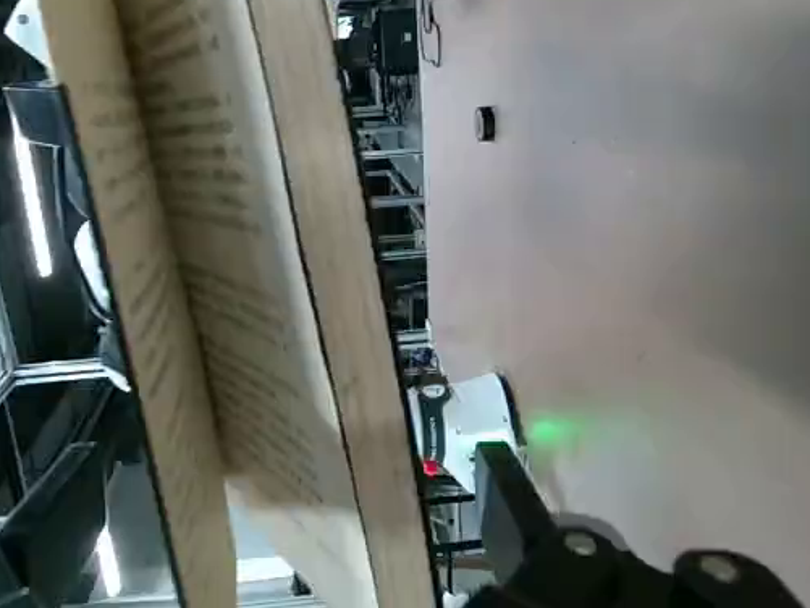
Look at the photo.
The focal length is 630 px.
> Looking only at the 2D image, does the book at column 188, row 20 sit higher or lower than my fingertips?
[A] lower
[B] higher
[B] higher
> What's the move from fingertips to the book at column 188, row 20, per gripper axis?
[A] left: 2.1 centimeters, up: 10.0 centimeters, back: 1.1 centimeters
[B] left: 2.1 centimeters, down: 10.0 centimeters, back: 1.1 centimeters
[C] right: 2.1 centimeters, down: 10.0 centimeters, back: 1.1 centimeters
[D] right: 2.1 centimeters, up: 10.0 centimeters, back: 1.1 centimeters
[A] left: 2.1 centimeters, up: 10.0 centimeters, back: 1.1 centimeters
